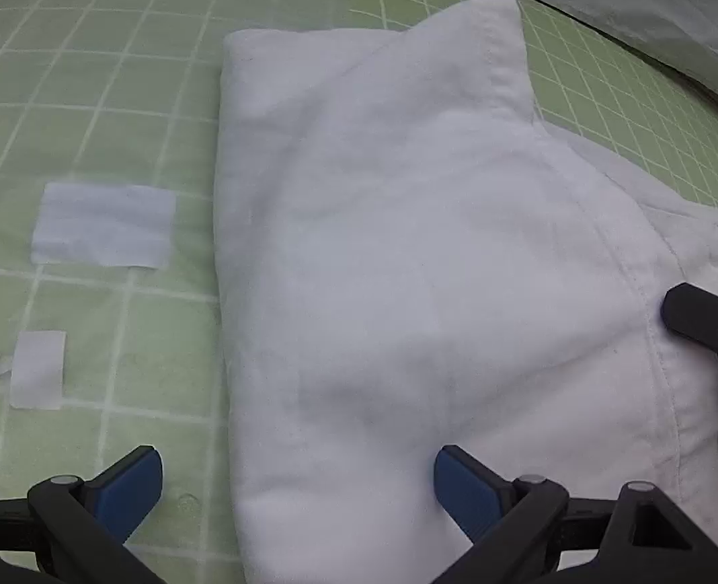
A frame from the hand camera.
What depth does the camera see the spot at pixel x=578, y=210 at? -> 16.7 cm
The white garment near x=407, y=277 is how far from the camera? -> 15.2 cm
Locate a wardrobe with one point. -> can't see any wardrobe
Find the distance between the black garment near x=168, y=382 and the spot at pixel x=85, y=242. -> no black garment in this image
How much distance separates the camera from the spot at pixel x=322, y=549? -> 12.9 cm
